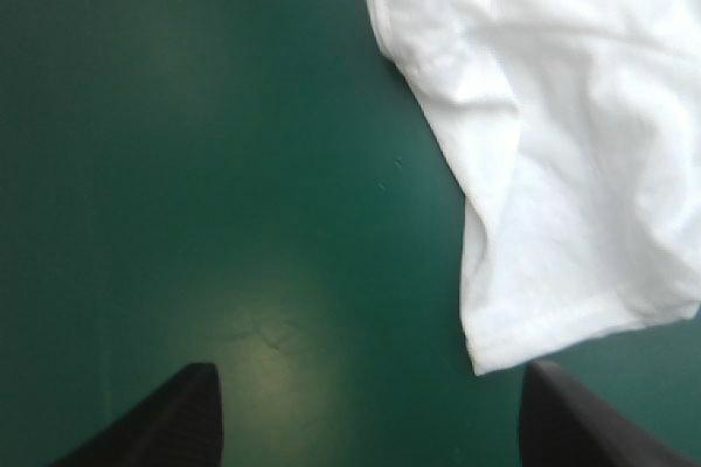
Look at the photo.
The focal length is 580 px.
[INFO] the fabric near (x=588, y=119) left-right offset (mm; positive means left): -99
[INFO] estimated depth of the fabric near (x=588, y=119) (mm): 263
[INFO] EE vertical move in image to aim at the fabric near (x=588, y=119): up
